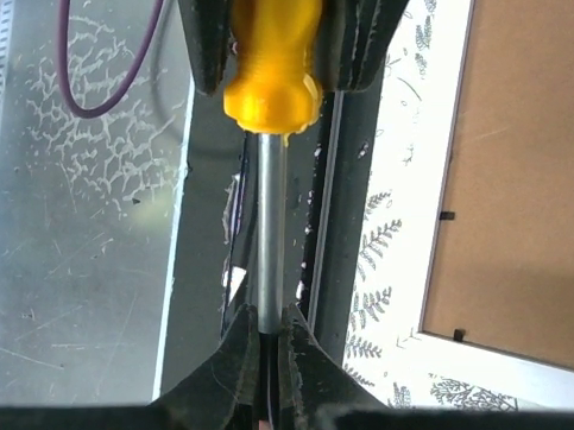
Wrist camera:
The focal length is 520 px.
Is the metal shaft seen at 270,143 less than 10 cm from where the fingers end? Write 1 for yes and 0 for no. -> 1
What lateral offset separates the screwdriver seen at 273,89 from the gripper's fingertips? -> Estimate: 0.1 cm right.
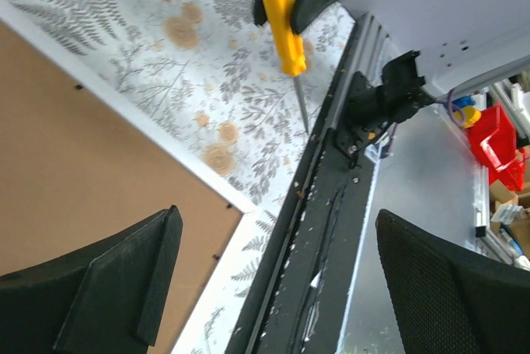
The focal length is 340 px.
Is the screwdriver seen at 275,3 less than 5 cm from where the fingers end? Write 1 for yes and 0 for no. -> 0
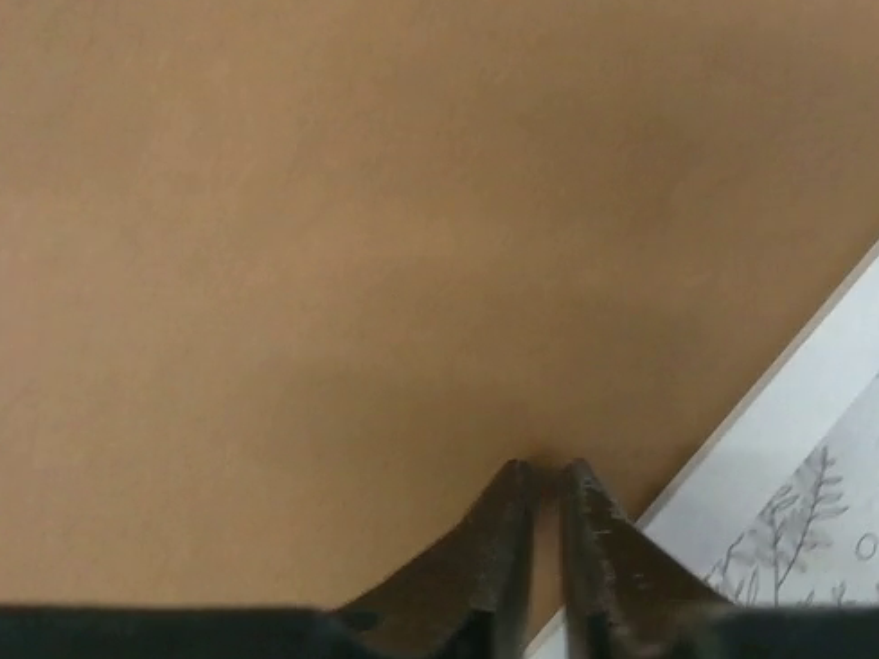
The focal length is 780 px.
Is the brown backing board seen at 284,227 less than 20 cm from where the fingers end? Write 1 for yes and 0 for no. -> 1
